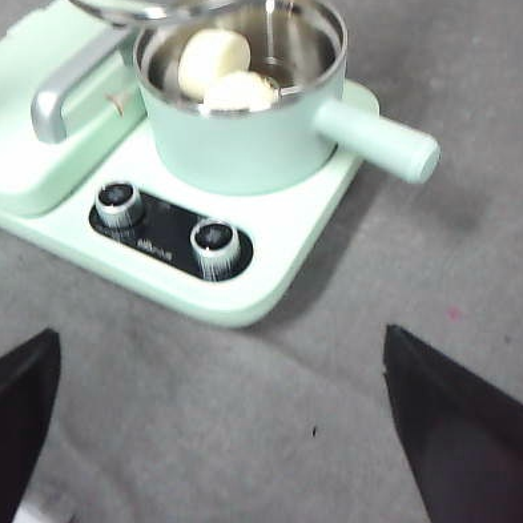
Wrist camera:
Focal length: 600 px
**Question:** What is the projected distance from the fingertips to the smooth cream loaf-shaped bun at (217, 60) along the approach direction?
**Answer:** 35.8 centimetres

